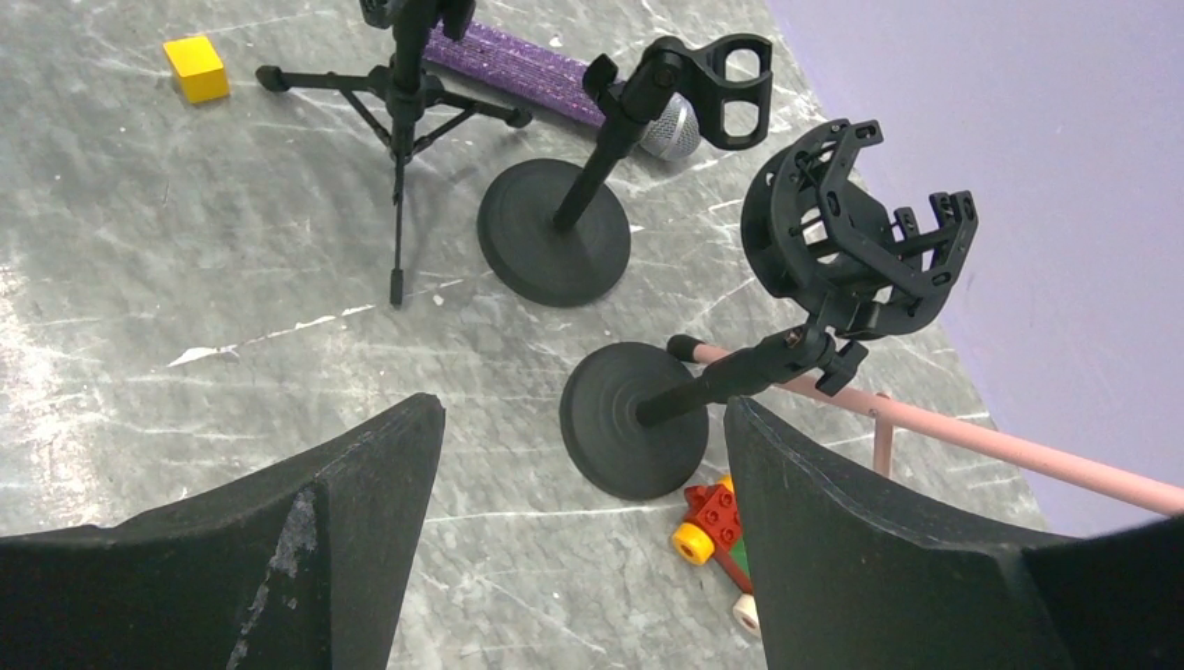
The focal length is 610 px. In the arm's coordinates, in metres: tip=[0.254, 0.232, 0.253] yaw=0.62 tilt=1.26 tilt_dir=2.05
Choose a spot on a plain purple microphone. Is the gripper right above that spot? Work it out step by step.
Plain purple microphone: pixel (490, 56)
Spot straight below the gripper: (440, 498)
Gap right in the picture ≈ 0.003 m
Gap up in the picture ≈ 0.310 m
Picture right, in the arm's axes = (cos(yaw), sin(yaw)) = (cos(0.62), sin(0.62)) = (0.814, 0.581)
Picture up, in the arm's axes = (-sin(yaw), cos(yaw)) = (-0.581, 0.814)
Move = gap right × picture right + gap up × picture up = 0.003 × (0.814, 0.581) + 0.310 × (-0.581, 0.814) = (-0.178, 0.254) m
Goal = tip + move = (0.254, 0.232) + (-0.178, 0.254) = (0.076, 0.486) m
Length of the move = √((-0.178)² + 0.254²) = 0.310 m
Lined up (within 0.02 m)? 0.310 ≥ 0.02, so no
